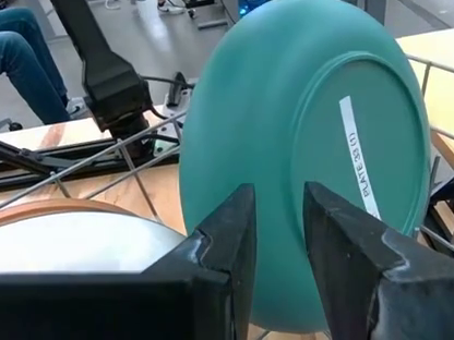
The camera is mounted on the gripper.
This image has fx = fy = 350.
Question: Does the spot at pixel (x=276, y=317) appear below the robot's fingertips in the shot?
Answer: yes

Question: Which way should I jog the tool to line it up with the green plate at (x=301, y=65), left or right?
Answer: right

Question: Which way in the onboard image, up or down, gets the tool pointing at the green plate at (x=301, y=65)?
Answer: up

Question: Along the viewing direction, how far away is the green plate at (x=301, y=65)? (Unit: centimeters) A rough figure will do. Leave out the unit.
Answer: 15

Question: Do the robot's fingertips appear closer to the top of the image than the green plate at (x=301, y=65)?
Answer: no

